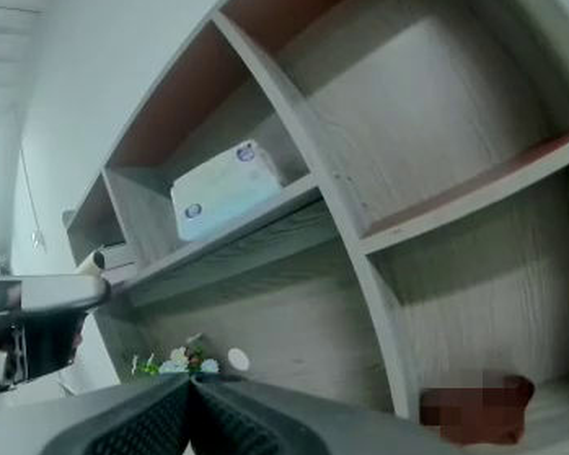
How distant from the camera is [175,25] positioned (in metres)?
0.41

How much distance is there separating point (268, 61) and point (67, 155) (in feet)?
3.02

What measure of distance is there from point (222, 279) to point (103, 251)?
9.20 inches

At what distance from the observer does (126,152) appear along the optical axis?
0.36m

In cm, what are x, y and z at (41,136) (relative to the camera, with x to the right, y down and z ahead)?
(-121.1, -54.0, 83.9)

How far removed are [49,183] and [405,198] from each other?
138.4 cm

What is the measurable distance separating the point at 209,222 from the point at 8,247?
399.3 cm

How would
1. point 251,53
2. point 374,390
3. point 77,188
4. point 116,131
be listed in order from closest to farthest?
point 251,53 → point 374,390 → point 116,131 → point 77,188

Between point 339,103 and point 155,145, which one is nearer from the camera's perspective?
point 339,103

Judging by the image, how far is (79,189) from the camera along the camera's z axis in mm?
678

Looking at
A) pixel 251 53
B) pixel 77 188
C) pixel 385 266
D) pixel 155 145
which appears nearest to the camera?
pixel 251 53

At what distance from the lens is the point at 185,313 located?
49.3cm

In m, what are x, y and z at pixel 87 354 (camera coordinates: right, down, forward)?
(-0.997, 0.692, 0.909)

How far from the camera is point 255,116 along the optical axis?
1.223 feet

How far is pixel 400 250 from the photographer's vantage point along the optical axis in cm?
32.3

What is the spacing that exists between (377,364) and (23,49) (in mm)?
2430

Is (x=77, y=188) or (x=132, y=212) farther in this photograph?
(x=77, y=188)

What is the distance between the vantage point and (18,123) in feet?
3.57

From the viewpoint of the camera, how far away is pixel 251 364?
43.4cm

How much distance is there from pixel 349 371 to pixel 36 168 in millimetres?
1706

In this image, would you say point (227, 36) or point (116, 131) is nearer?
point (227, 36)

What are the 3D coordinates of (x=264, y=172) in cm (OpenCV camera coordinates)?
(-2.1, -6.3, 28.4)

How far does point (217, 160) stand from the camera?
309 millimetres
